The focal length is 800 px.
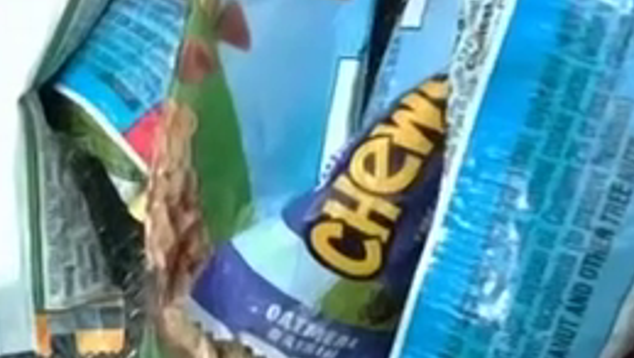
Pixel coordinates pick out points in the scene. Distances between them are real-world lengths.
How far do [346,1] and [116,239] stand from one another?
0.224 ft

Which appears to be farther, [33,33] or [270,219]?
[33,33]

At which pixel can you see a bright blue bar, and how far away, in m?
(520,305), 0.083 m

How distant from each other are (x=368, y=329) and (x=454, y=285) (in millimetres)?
21

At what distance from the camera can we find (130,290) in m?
0.161

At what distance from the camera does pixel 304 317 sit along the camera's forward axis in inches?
4.10

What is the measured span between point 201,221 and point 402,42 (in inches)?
1.59

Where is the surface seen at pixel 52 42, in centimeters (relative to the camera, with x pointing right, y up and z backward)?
(-4.8, 2.4, -15.1)

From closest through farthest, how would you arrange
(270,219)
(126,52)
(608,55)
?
(608,55) → (270,219) → (126,52)

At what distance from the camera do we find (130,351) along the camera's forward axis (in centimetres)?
16.6

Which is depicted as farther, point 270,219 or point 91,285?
point 91,285

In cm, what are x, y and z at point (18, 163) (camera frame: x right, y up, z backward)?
(-5.5, 0.2, -15.2)

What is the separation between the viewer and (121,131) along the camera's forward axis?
0.139 m

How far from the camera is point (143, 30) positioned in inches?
5.82

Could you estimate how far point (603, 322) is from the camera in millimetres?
82

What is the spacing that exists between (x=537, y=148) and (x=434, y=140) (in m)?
0.023

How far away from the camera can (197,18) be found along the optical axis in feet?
0.433

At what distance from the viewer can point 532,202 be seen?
82 millimetres
